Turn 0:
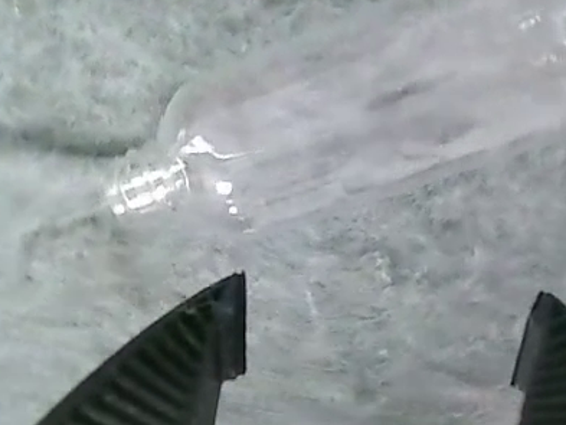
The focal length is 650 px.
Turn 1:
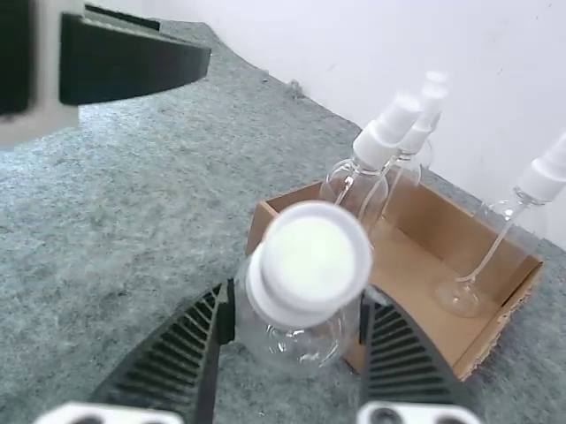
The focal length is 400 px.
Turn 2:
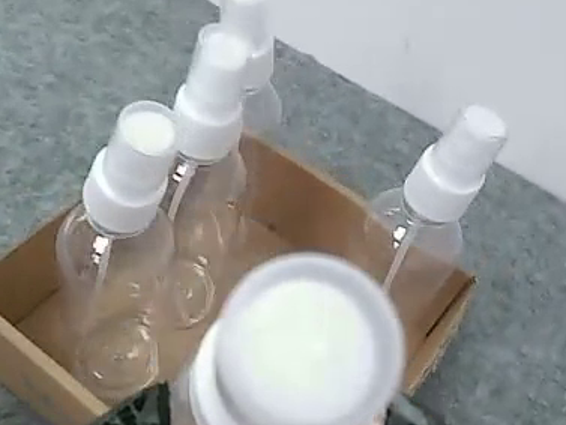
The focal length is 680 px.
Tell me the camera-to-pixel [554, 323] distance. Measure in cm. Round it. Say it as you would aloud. Forty-one centimetres
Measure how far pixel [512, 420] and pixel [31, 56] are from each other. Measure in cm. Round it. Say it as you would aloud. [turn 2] Thirty-nine centimetres
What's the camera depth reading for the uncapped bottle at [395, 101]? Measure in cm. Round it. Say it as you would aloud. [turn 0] Seventeen centimetres
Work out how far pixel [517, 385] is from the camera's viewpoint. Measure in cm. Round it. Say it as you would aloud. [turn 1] Twenty-five centimetres
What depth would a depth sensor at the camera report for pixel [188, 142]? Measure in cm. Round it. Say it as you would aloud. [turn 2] Twenty-seven centimetres
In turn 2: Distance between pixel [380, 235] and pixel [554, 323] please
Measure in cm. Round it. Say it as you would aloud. Seventeen centimetres
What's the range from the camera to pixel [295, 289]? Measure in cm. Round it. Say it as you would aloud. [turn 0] Twenty centimetres
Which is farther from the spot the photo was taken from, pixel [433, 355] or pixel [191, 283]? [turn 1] Pixel [191, 283]
